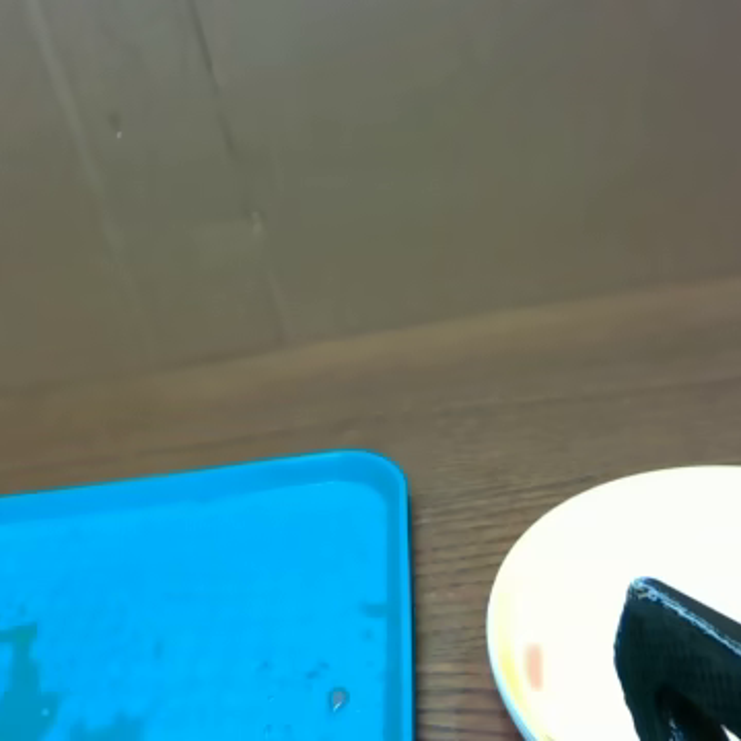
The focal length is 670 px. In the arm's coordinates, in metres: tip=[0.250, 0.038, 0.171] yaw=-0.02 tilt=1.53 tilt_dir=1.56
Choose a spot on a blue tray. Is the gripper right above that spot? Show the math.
Blue tray: pixel (192, 595)
Spot straight below the gripper: below the picture
Gap right in the picture: about -0.106 m
Gap up in the picture: about 0.204 m
Picture right, in the arm's axes = (cos(yaw), sin(yaw)) = (cos(-0.02), sin(-0.02)) = (1.000, -0.020)
Picture up, in the arm's axes = (-sin(yaw), cos(yaw)) = (0.020, 1.000)
Move = gap right * picture right + gap up * picture up = -0.106 * (1.000, -0.020) + 0.204 * (0.020, 1.000) = (-0.102, 0.206) m
New position = tip + move = (0.250, 0.038) + (-0.102, 0.206) = (0.148, 0.244) m
Distance to move = sqrt((-0.102)^2 + 0.206^2) = 0.230 m
Lined up (within 0.02 m)? 0.230 >= 0.02, so no
